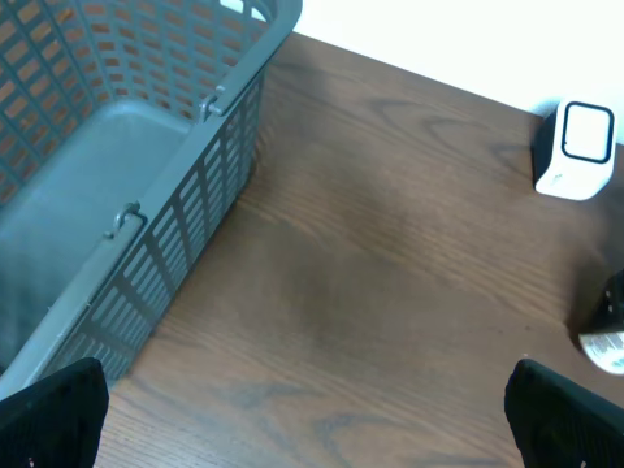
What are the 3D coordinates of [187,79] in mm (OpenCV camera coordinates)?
(-149, -185, 502)

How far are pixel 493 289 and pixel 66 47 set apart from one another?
59.8cm

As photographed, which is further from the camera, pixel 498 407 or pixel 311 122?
pixel 311 122

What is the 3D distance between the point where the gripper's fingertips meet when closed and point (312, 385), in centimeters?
41.0

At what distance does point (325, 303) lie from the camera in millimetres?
523

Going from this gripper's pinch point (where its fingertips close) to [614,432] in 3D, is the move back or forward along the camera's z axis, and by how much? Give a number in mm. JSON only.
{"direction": "back", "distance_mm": 29}

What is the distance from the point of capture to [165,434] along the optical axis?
442mm

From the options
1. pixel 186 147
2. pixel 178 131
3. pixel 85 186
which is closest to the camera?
pixel 186 147

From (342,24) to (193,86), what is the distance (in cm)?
30.5

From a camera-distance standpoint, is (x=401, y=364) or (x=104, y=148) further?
(x=104, y=148)

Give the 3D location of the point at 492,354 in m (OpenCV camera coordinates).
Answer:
(0.221, 0.148, 0.521)

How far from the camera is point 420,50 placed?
67.6cm

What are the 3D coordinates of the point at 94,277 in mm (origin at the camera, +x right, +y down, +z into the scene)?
(-117, 23, 224)

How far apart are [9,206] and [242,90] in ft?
1.251

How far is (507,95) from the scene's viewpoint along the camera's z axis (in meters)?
0.692

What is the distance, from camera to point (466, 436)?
47.7 cm

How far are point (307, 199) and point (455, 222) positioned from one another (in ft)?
0.688

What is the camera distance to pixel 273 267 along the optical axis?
1.756 feet

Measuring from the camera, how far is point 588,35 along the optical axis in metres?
0.573

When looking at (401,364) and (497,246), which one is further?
(497,246)

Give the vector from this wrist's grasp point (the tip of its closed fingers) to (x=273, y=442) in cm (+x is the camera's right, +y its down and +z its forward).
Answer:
(-3.8, 19.1, 35.7)

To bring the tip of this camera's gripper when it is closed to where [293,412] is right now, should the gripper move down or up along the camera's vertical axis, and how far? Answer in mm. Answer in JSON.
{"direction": "down", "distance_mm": 164}

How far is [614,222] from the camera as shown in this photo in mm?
626

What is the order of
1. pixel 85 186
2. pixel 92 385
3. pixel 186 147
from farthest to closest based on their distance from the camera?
pixel 85 186 > pixel 186 147 > pixel 92 385

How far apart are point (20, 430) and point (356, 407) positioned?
45.0cm

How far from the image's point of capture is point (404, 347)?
511mm

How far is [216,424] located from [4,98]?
1.348ft
